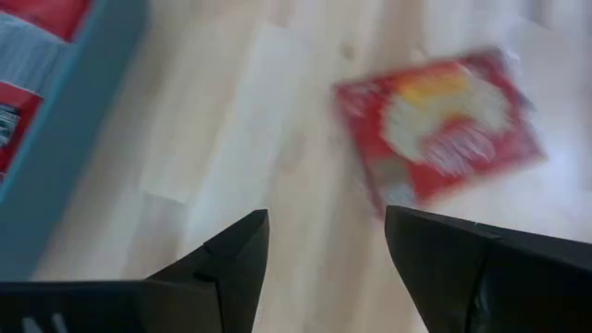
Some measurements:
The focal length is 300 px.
Toward the popcorn bag seen at (x=435, y=116): must the teal basket seen at (x=58, y=142) shift left or right in the frame?
A. left B. right
B.
In the photo, which way is toward the teal basket seen at (x=58, y=142) for the gripper, vertically speaking?
A. down B. up
B.
From the camera's point of view, does the popcorn bag seen at (x=435, y=116) need to move closer or farther to get to the teal basket seen at (x=58, y=142)?
A. farther B. closer
B.
